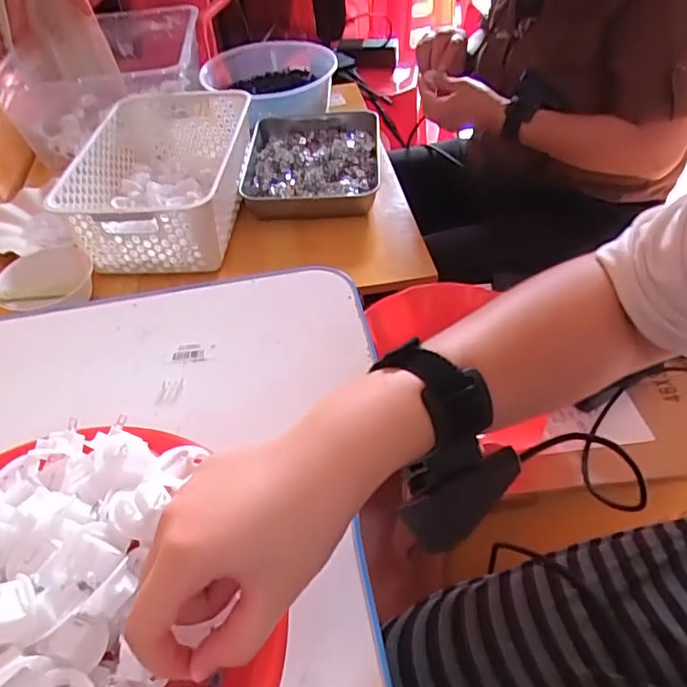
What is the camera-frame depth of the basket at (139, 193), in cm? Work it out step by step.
Opposite edges: (45, 199), (241, 199)
Actual size across the line of sight ≈ 27.7 cm
Size in pixels = 241 - 45 = 196 px
Focal length ≈ 560 px
Distance from the camera = focal length · actual size / size in pixels = 560 · 27.7 / 196 = 79.1 cm
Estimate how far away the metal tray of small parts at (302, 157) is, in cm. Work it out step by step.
Opposite edges: (244, 165), (381, 165)
Actual size across the line of sight ≈ 21.4 cm
Size in pixels = 381 - 244 = 137 px
Distance from the camera = focal length · actual size / size in pixels = 560 · 21.4 / 137 = 87.5 cm
